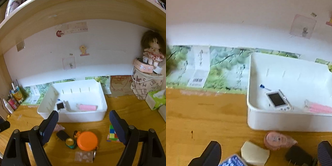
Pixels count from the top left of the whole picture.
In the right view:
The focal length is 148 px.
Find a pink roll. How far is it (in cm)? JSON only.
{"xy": [319, 108], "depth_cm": 42.9}
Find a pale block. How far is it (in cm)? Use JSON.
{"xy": [255, 153], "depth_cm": 28.7}
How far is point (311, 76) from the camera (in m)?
0.52
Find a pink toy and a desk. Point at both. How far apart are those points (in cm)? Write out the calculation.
Pink toy: at (278, 139), depth ≈ 32.8 cm
Desk: at (171, 126), depth ≈ 30.7 cm
Offset across the image ≈ 26.3 cm
Depth offset = 32.8 - 30.7 = 2.1 cm
Straight-line distance = √(offset across the image² + depth offset²) = √(26.3² + 2.1²) = 26.4 cm
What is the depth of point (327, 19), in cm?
37.5
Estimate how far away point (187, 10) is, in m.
0.32
